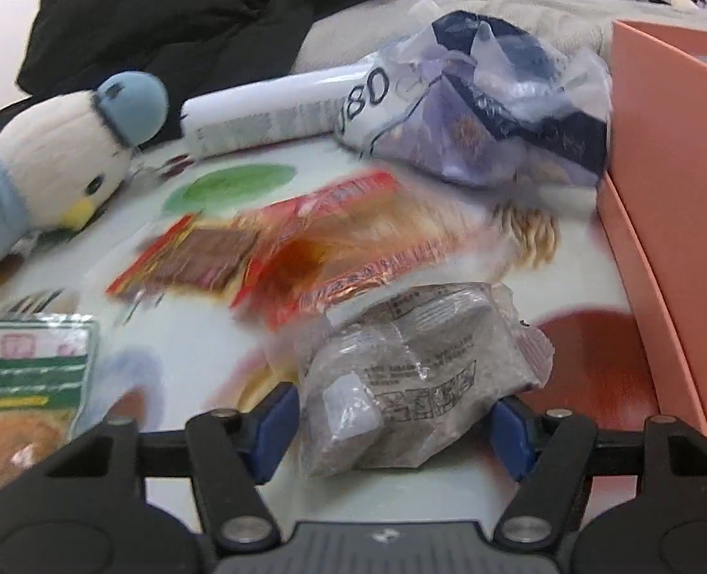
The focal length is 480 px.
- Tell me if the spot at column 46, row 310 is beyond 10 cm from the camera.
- Yes
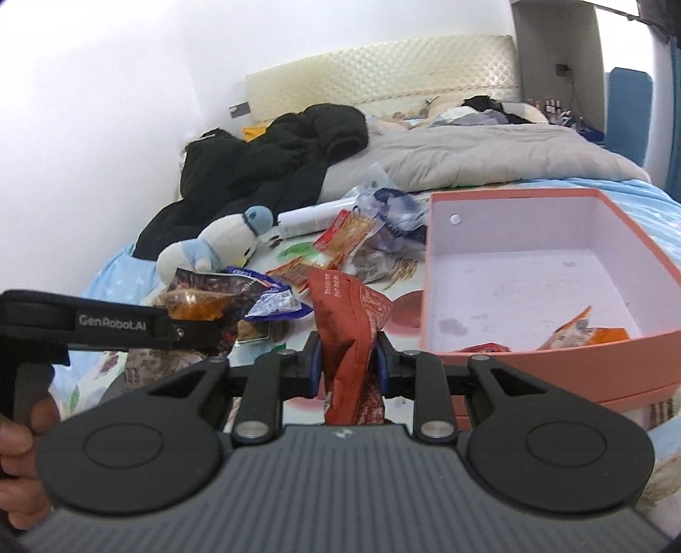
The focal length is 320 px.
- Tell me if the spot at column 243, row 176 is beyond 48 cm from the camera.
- Yes
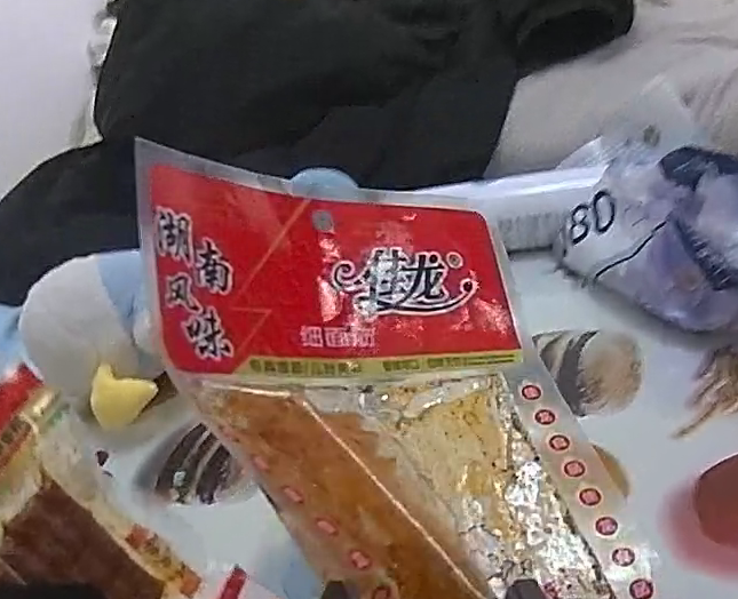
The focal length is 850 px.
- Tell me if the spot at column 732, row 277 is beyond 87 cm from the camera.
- No
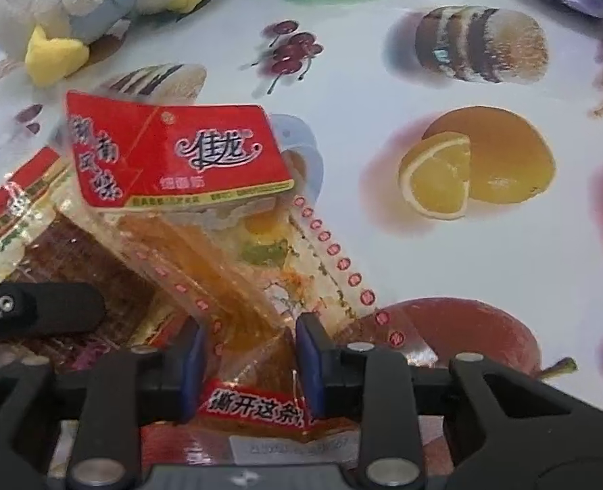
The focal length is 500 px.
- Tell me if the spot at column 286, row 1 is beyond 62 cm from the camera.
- No
